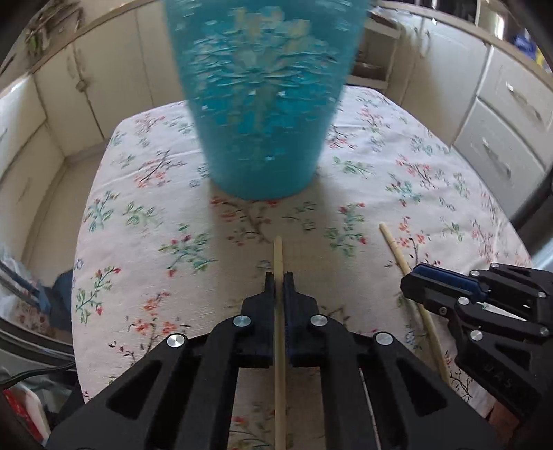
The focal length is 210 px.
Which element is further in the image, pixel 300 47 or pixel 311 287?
pixel 311 287

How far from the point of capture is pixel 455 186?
0.195 meters

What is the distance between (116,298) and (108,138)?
124.5cm

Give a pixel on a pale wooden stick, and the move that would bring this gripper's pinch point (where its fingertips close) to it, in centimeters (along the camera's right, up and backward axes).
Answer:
(279,256), offset (0.3, 1.4, -1.1)

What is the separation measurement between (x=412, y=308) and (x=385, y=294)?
2.6cm

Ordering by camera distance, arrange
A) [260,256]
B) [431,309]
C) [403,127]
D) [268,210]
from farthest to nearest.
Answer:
[403,127]
[268,210]
[260,256]
[431,309]

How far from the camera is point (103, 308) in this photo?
0.106m

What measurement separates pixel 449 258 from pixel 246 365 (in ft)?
0.597

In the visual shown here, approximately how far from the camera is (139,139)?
0.215 meters

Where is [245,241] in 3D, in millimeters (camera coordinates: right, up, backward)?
(-21, -11, -147)

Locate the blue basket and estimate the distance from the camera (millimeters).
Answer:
[263,104], 96 millimeters

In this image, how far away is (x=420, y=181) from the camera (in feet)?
0.640

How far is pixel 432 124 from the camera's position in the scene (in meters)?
0.592

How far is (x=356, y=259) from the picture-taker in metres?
0.142

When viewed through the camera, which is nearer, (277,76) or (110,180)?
(277,76)

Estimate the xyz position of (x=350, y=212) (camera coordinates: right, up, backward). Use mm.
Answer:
(62, 10, -166)

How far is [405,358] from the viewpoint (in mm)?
52

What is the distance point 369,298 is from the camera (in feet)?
0.408

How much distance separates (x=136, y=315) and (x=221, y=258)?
0.238 ft
